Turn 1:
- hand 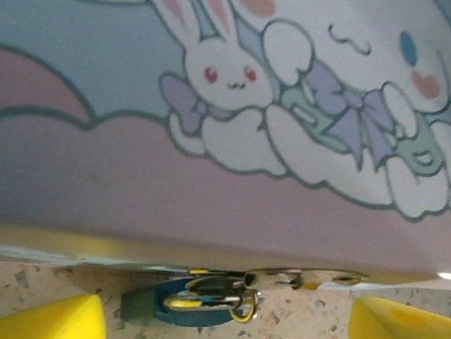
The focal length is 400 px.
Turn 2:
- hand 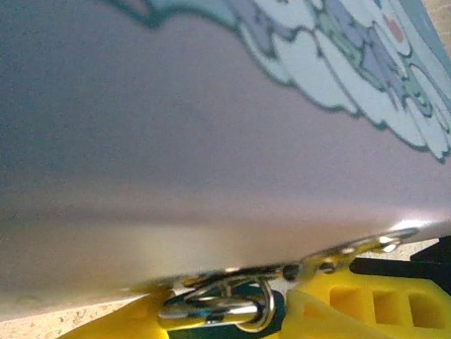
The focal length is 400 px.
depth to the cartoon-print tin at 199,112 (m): 0.04
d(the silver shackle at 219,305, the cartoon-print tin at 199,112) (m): 0.05
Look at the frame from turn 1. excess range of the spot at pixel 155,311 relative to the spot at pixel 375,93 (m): 0.03
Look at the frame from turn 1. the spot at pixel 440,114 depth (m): 0.08
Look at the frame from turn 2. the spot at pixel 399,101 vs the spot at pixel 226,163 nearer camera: spot at pixel 226,163
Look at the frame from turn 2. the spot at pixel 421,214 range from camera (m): 0.07
